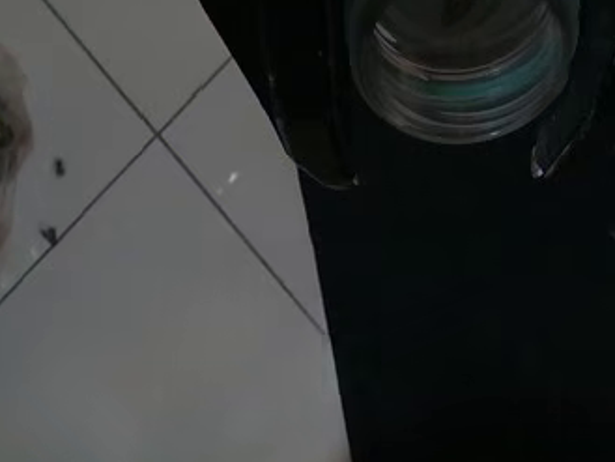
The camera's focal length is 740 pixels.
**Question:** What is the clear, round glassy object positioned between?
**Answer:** It sits between the two dark gripper fingers at the top of the picture.

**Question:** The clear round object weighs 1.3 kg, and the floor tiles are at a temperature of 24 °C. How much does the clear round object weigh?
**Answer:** The clear round object weighs 1.3 kg.

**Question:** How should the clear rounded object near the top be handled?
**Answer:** Grip it gently and evenly from both sides, since it looks smooth and could slip or break.

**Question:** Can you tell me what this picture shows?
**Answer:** It is a dim view of a clear, round, glassy object between dark gripper fingers, with a large black area beneath it and a pale tiled floor with a few small dark specks on the left.

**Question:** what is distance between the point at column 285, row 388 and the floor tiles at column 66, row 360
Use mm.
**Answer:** 257 mm

